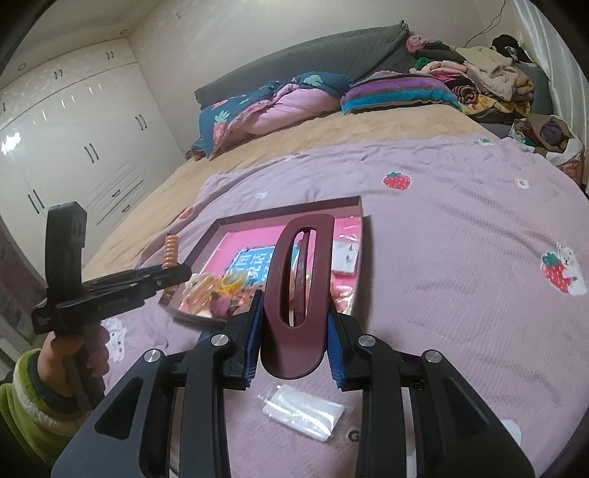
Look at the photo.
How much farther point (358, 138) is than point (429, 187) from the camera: 32.8 cm.
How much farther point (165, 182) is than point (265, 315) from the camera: 131.1 cm.
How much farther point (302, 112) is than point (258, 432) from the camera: 98.7 cm.
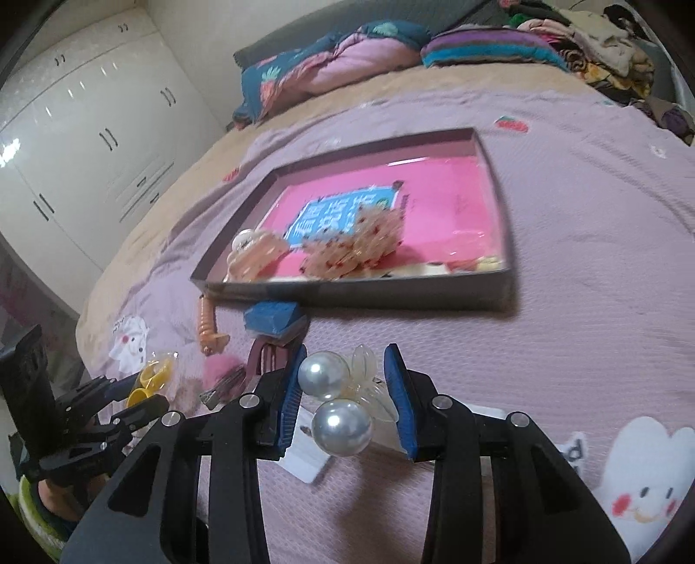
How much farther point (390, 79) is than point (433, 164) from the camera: 50.6 cm.
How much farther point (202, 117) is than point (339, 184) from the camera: 176.9 cm.
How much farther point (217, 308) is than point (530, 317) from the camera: 13.2 cm.
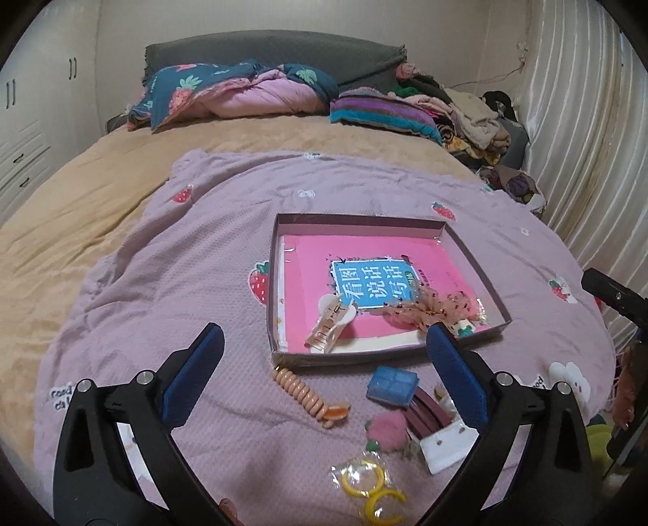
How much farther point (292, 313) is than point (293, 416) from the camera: 9.2 cm.
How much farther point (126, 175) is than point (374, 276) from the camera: 20.5 cm.
